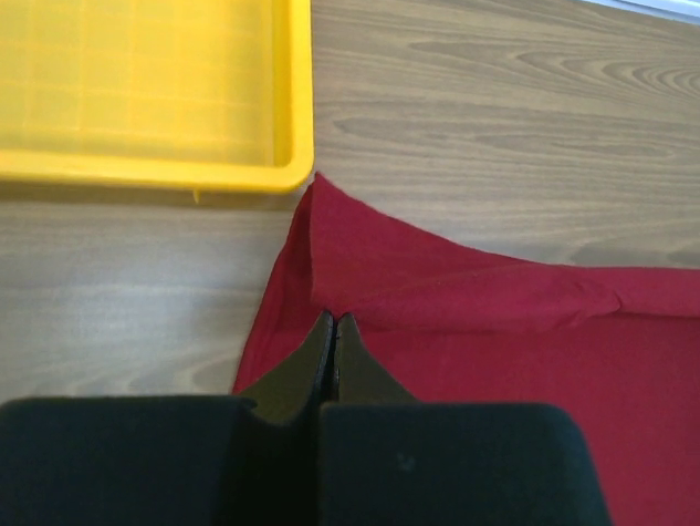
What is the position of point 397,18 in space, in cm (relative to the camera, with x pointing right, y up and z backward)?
(3.7, 18.8, -33.3)

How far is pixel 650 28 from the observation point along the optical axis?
1.339ft

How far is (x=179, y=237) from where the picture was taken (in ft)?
0.895

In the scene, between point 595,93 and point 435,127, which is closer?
point 435,127

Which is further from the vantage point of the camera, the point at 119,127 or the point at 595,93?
the point at 595,93

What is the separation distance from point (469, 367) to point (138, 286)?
0.226m

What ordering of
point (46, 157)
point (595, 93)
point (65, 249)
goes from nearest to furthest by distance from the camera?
point (46, 157), point (65, 249), point (595, 93)

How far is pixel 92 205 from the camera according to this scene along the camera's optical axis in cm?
26.1

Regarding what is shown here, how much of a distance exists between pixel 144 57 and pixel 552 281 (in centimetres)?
32.0

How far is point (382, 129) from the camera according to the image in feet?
1.047

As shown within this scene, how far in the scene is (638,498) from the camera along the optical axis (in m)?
0.327

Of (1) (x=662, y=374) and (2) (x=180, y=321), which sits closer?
(2) (x=180, y=321)

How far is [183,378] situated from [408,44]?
0.289 metres

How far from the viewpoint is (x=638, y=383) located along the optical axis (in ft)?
1.119

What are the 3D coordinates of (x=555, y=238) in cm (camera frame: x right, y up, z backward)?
(16.9, 2.0, -35.2)

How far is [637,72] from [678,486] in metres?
0.361

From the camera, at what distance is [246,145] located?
0.946 feet

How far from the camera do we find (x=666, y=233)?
0.386 metres

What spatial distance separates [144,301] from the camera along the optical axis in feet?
0.864

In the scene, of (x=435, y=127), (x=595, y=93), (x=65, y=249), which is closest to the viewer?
(x=65, y=249)

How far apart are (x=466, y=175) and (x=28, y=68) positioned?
11.63 inches

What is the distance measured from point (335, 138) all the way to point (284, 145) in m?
0.058

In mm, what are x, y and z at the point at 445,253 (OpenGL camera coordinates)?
(67, 7, -306)
